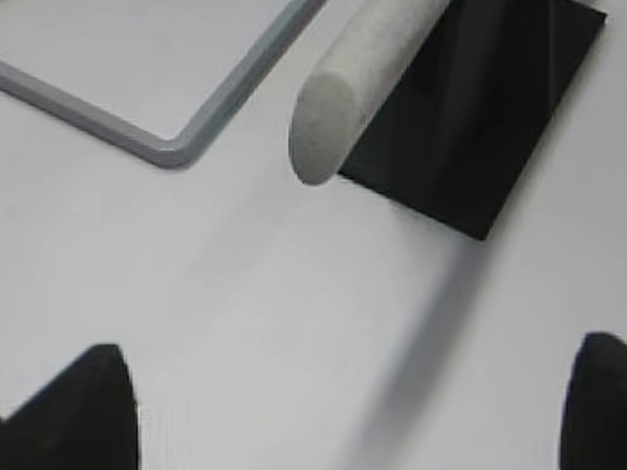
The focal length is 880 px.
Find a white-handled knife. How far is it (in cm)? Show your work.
Position in the image: (391, 11)
Endpoints: (364, 2), (423, 42)
Span in pixels = √((423 - 364)² + (42 - 2)²) = 71 px
Physical span ≈ 2.1 cm
Distance = focal length · physical span / span in pixels = 880 · 2.1 / 71 = 26.0 cm
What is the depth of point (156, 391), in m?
0.343
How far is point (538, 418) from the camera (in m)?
0.345
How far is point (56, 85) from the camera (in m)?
0.414
